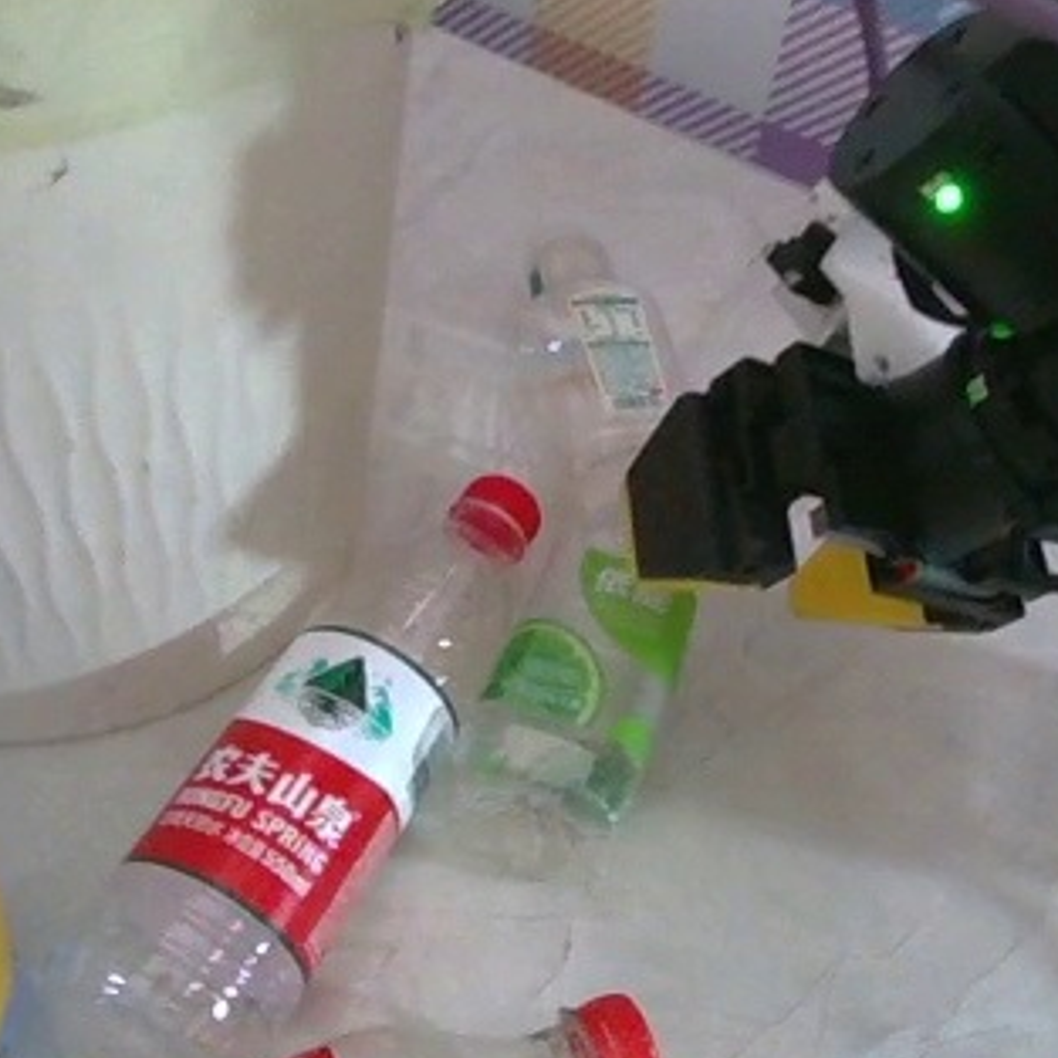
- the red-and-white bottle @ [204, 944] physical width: 59 millimetres
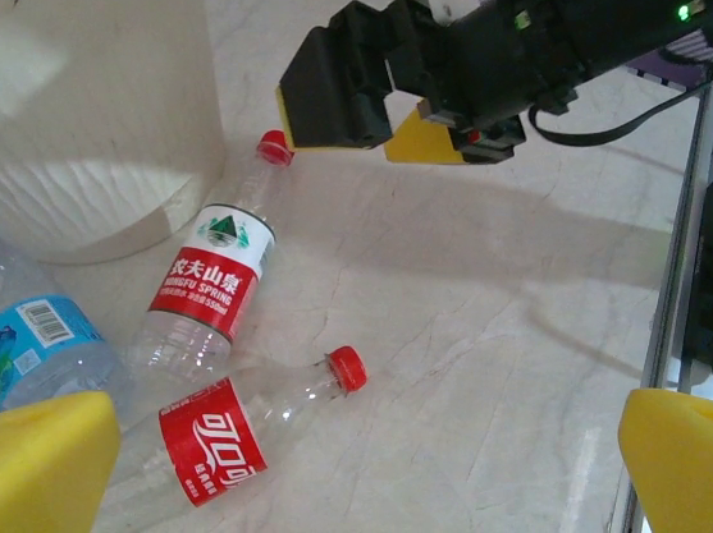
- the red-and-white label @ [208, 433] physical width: 46 millimetres
